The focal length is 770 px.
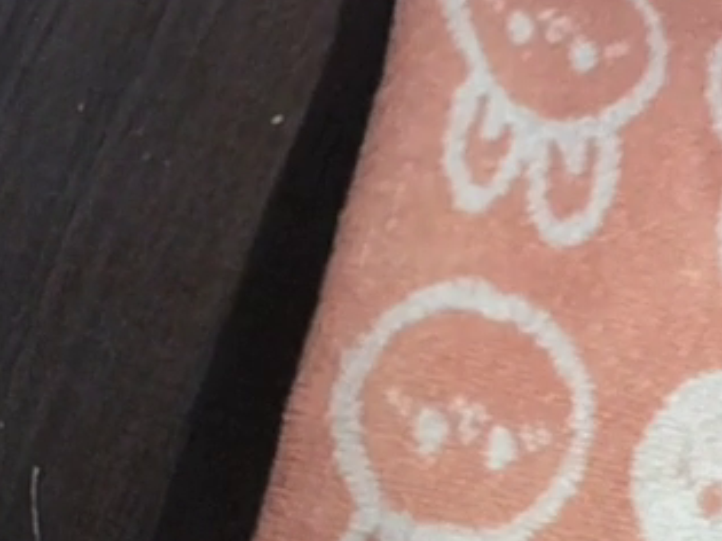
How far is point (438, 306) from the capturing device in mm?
134

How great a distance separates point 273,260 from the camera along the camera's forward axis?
153 mm

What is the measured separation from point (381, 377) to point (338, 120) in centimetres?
5.7

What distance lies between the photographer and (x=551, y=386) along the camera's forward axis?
5.25 inches

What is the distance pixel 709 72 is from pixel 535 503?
3.68 inches

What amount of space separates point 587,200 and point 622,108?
0.021 m

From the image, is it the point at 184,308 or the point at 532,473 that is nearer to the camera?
the point at 532,473

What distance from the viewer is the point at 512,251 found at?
13.8 cm

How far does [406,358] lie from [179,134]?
0.069m

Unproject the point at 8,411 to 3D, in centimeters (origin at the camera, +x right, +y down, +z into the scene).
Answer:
(-7.4, 2.9, 14.8)

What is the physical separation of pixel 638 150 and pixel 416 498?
0.078 metres

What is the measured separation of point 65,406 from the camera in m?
0.148

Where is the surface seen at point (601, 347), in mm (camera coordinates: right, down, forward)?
(44, 14, 135)

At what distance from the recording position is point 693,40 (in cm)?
14.7

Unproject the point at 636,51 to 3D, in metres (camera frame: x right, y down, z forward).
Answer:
(0.056, -0.045, 0.147)

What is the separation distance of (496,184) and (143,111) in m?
0.077

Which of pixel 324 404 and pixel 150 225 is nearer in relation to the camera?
pixel 324 404

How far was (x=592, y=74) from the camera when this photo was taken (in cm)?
14.5

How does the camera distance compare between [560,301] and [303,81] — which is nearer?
[560,301]

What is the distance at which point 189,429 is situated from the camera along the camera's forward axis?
14.8cm

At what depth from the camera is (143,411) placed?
0.148m
